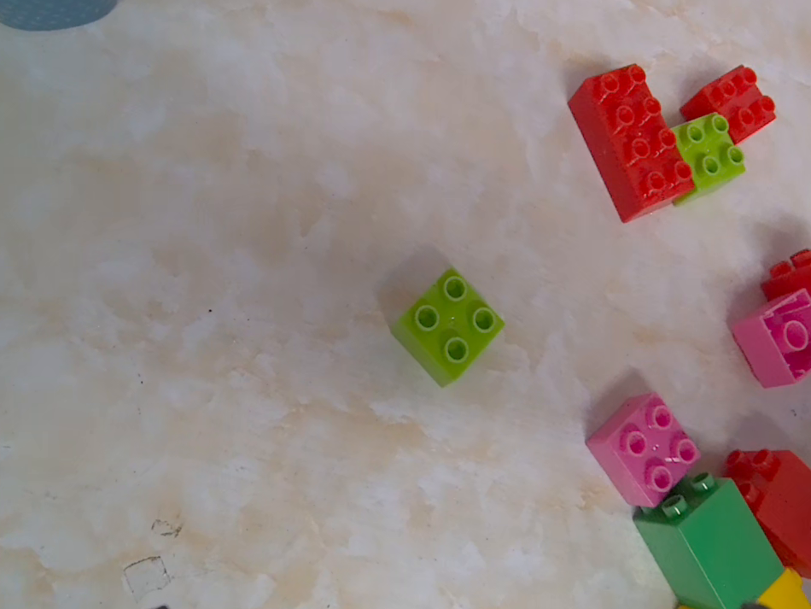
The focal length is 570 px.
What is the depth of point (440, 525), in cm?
22.6
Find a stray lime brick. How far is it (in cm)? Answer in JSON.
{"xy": [446, 326], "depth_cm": 22.3}
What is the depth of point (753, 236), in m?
0.29
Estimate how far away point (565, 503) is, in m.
0.24
